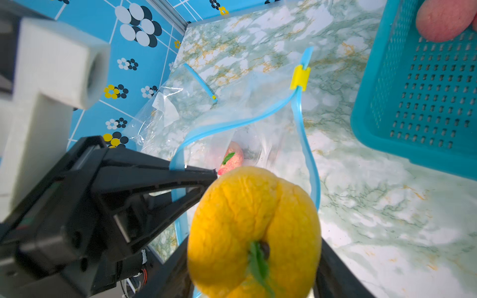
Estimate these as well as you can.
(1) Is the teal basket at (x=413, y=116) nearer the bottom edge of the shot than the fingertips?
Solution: No.
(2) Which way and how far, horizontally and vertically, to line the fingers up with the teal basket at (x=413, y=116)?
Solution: Roughly 25.0 centimetres to the right and 1.2 centimetres up.
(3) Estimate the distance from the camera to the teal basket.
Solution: It's 25.4 centimetres away.
